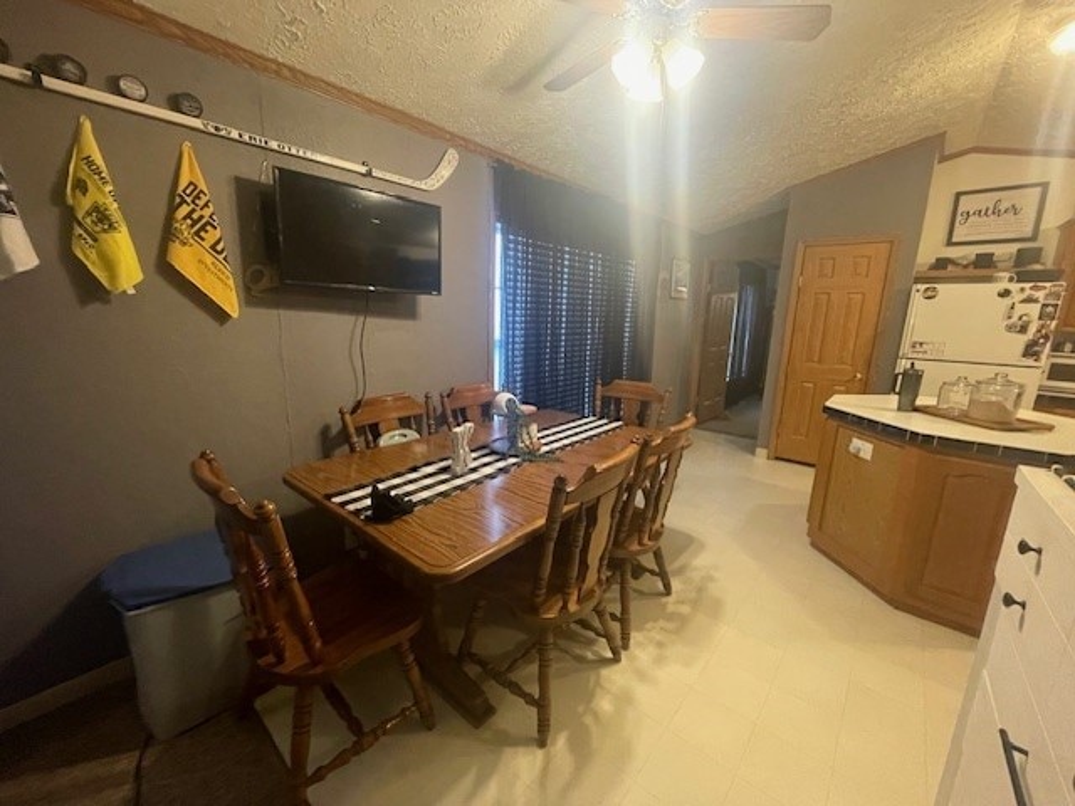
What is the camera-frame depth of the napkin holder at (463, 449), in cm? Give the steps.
Opposite edges: (462, 423), (462, 474)
Actual span across the line of sight ~ 20.1 cm
Span in the image = 474 - 423 = 51 px
Focal length ~ 430 px
Depth = focal length * actual span / span in the image = 430 * 20.1 / 51 = 169.5 cm
